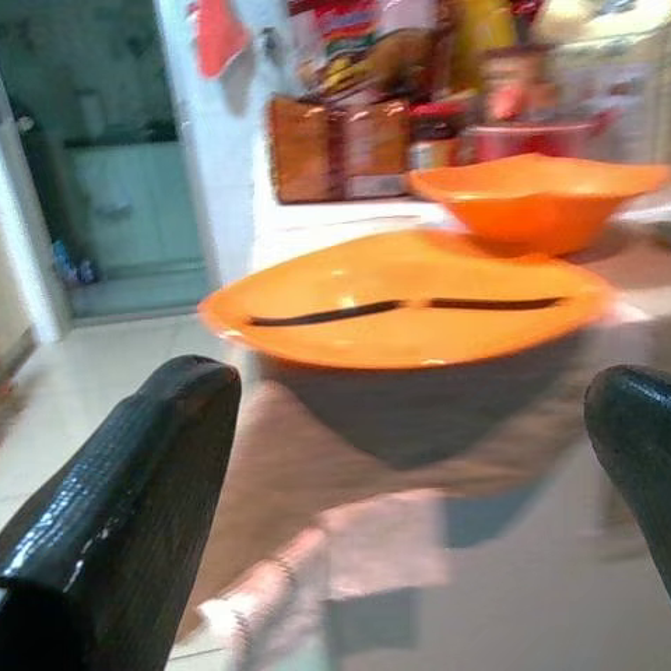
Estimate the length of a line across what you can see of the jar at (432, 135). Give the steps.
Actual size ≈ 5.2 cm
Edges: (413, 134), (457, 137)
Size in pixels = √((457 − 413)² + (137 − 134)²) = 44 px
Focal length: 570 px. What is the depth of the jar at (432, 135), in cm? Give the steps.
Depth = focal length × actual size / size in pixels = 570 × 5.2 / 44 = 67.4 cm
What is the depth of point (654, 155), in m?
0.660
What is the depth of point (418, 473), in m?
0.330
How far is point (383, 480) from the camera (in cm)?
32.8
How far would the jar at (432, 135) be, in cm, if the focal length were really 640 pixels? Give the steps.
Depth = focal length × actual size / size in pixels = 640 × 5.2 / 44 = 75.6 cm
